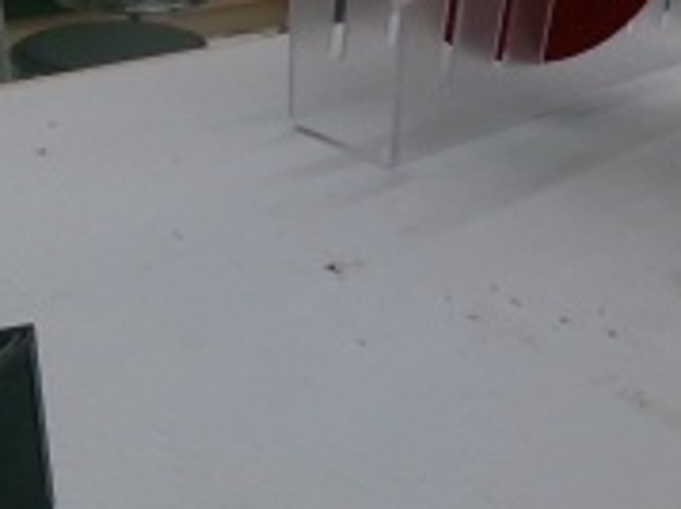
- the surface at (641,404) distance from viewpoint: 21.6 centimeters
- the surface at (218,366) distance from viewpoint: 22.2 centimeters
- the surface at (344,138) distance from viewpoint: 37.8 centimeters
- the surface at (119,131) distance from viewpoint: 37.7 centimeters
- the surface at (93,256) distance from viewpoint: 27.3 centimeters
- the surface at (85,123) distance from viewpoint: 38.4 centimeters
